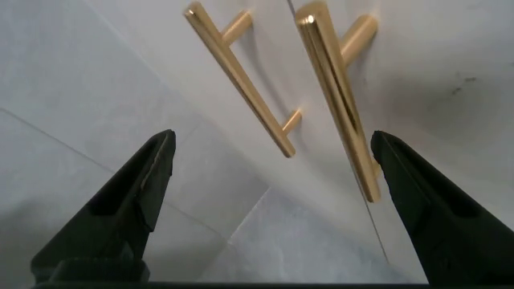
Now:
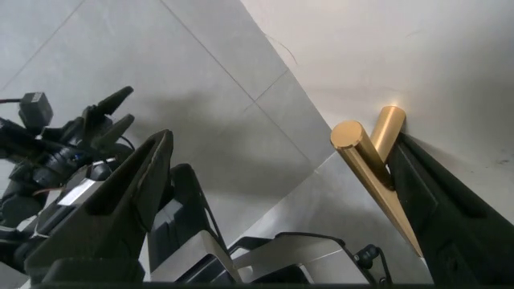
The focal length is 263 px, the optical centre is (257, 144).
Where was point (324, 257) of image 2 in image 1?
out of view
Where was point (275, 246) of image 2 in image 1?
out of view
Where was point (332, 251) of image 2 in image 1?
out of view
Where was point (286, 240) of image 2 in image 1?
out of view
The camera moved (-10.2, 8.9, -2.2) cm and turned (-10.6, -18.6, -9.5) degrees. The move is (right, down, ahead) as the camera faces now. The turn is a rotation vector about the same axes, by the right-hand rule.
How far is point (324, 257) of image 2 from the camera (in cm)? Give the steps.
Match in image 1: out of view, so can't triangulate
Estimated depth ~ 71.1 cm
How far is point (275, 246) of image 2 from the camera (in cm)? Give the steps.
Match in image 1: out of view, so can't triangulate
Estimated depth ~ 77.1 cm
